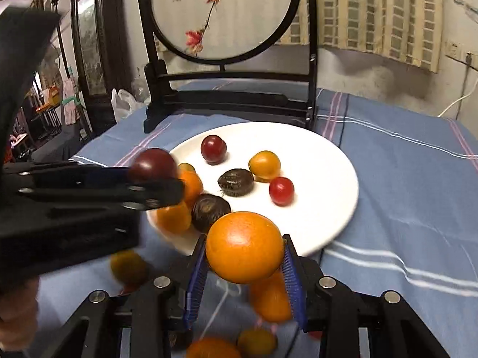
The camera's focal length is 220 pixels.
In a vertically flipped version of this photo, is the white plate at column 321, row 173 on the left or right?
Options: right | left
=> right
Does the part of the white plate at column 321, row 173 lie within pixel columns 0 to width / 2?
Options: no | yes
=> no
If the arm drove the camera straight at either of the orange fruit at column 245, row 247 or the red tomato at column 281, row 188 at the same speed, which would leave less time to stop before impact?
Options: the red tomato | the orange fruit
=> the orange fruit
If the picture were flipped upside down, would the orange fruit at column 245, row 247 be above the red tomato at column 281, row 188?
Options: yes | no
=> yes
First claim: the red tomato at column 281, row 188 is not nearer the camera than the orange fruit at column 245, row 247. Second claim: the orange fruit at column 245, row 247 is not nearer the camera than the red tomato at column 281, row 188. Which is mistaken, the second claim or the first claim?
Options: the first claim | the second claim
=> the second claim
